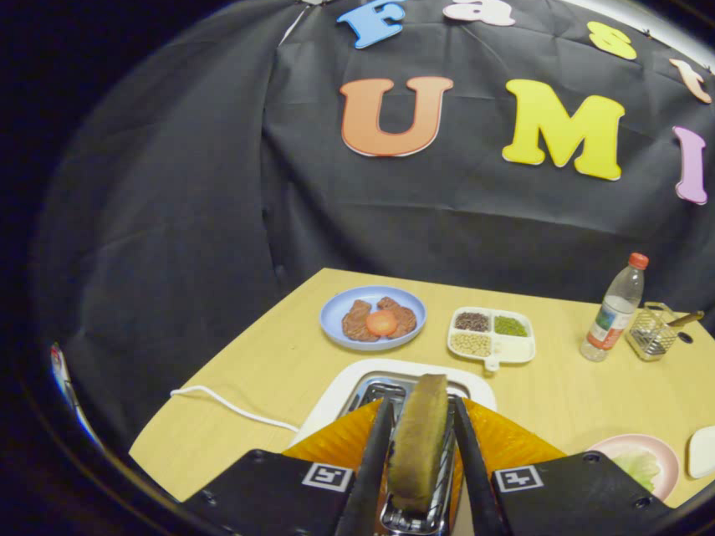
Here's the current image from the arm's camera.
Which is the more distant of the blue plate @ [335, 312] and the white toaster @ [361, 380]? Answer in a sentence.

Comparing the blue plate @ [335, 312] with the white toaster @ [361, 380], the object at greater depth is the blue plate.

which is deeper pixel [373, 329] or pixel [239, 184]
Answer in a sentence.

Comparing pixel [239, 184] and pixel [373, 329], the more distant object is pixel [239, 184].

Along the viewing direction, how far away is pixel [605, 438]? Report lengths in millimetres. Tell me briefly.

The depth of pixel [605, 438] is 163 mm.

